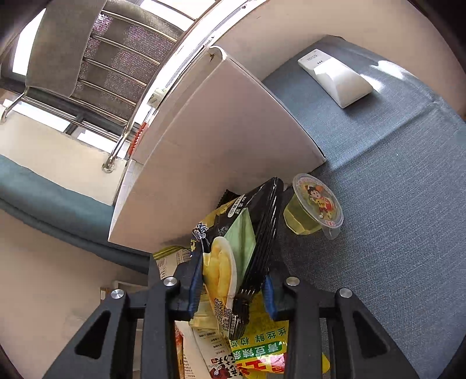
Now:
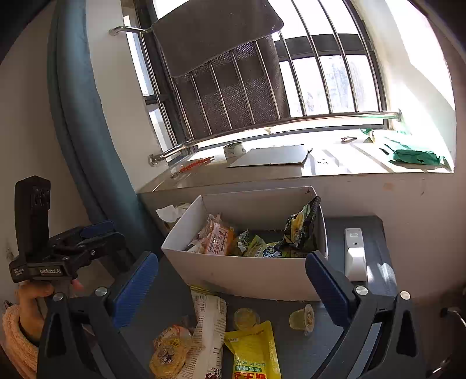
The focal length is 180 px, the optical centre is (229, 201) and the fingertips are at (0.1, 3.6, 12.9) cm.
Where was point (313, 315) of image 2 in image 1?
[326, 189]
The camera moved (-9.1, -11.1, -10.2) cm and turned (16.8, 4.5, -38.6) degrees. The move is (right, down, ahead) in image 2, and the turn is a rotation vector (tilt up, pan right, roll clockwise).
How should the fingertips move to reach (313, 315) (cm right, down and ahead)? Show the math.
Match in image 1: (326, 189)
Lens distortion: too large to triangulate
Depth ≈ 22.1 cm
Right of the camera ≈ 13.3 cm
Down from the camera ≈ 18.0 cm
Offset = (right, down, depth) - fingertips = (13.3, 18.0, 22.1) - (0.1, 3.6, 12.9) = (13.2, 14.4, 9.2) cm
Between the fingers? no
